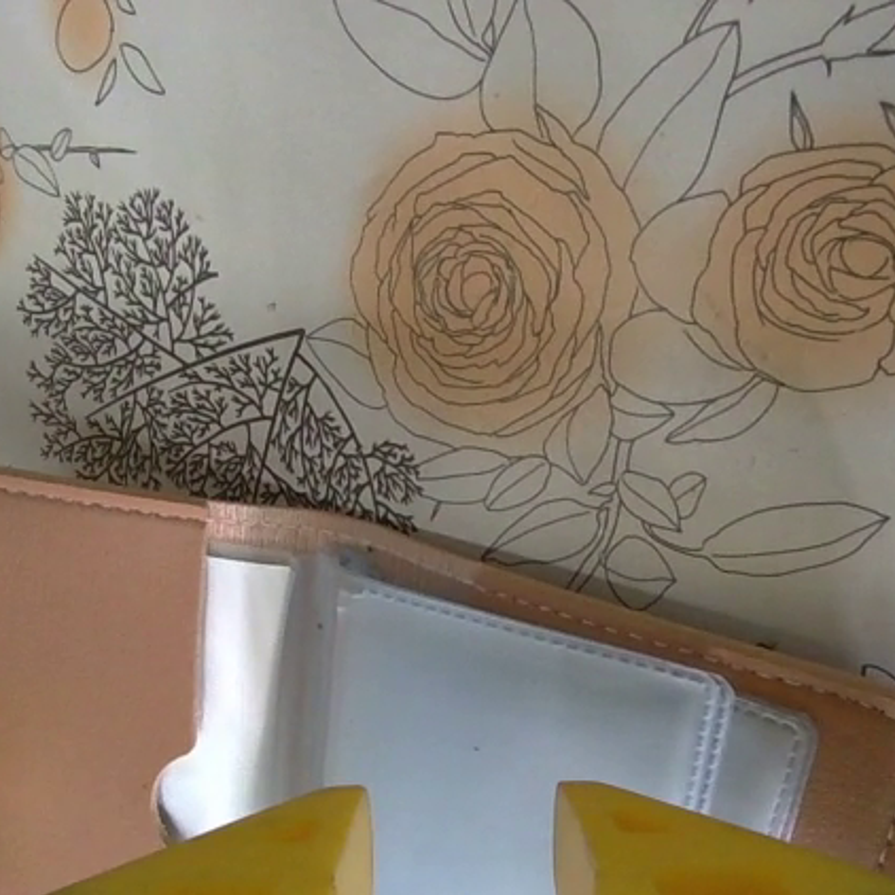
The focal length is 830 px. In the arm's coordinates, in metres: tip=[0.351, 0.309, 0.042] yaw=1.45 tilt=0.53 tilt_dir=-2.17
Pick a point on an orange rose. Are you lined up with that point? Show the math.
Orange rose: pixel (493, 264)
Going straight down, the gripper lands at: (527, 752)
Offset right in the picture ≈ -0.008 m
Offset up in the picture ≈ 0.063 m
Picture right, in the arm's axes = (cos(yaw), sin(yaw)) = (cos(1.45), sin(1.45)) = (0.121, 0.993)
Picture up, in the arm's axes = (-sin(yaw), cos(yaw)) = (-0.993, 0.121)
Move = offset right × picture right + offset up × picture up = -0.008 × (0.121, 0.993) + 0.063 × (-0.993, 0.121) = (-0.064, 0.000) m
New position = tip + move = (0.351, 0.309) + (-0.064, 0.000) = (0.287, 0.309) m
Distance to move = √((-0.064)² + 0.000²) = 0.064 m
Lined up (within 0.02 m)? 0.064 ≥ 0.02, so no
